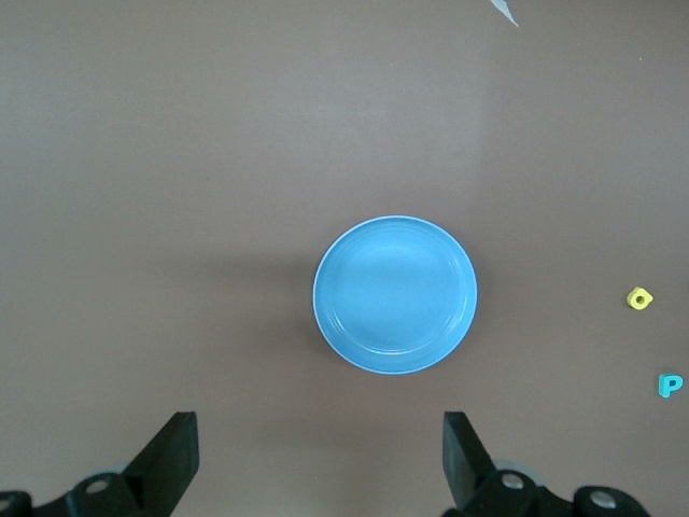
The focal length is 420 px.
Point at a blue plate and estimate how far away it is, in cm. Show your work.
Location: (395, 280)
Edges: (313, 294), (476, 294)
Size in the image = 476 − 313 = 163 px
Real size ≈ 19.6 cm
Distance = focal length × real size / size in the image = 420 × 19.6 / 163 = 50.5 cm
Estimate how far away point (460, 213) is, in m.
0.51
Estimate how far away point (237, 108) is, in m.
0.48
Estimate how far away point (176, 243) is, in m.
0.51
